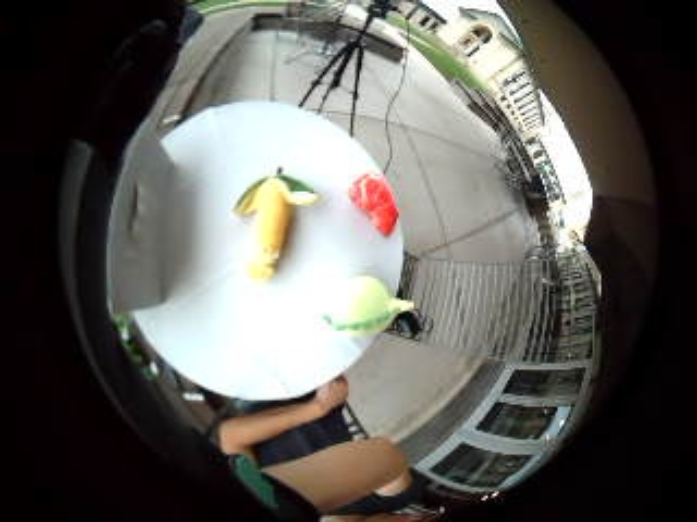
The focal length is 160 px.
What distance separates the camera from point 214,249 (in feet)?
0.951

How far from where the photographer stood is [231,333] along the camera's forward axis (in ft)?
0.964

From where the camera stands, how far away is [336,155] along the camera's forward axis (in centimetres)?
38.2

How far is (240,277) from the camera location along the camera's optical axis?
309 millimetres

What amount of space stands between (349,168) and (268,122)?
24.9 centimetres

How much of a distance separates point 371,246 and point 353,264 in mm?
63

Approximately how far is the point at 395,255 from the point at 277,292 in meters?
0.309

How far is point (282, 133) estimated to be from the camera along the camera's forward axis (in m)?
0.334

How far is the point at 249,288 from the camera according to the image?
12.41 inches

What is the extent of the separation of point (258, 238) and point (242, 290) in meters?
0.124

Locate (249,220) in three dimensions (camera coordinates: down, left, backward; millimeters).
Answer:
(-67, 226, -316)

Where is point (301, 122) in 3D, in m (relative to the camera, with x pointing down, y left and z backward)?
(-0.339, 0.137, -0.349)

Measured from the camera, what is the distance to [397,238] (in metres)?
0.441

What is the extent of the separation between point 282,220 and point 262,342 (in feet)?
0.920

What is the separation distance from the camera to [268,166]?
32.8cm

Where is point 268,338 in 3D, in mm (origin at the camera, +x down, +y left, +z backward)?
(200, 194, -323)

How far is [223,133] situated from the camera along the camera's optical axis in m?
0.279

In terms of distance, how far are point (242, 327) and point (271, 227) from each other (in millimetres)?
236
